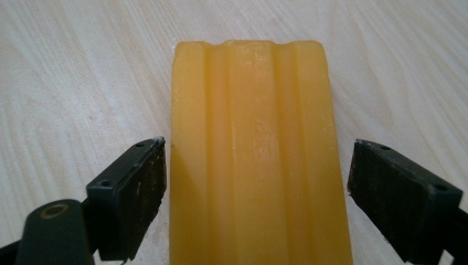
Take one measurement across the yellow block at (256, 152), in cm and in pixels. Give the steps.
Actual size ≈ 6.2 cm
Edge pixels: (171, 152), (338, 152)
Size in the image = 338 - 171 = 167 px
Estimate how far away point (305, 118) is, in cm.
10.6
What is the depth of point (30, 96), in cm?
13.1
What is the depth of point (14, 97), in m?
0.131
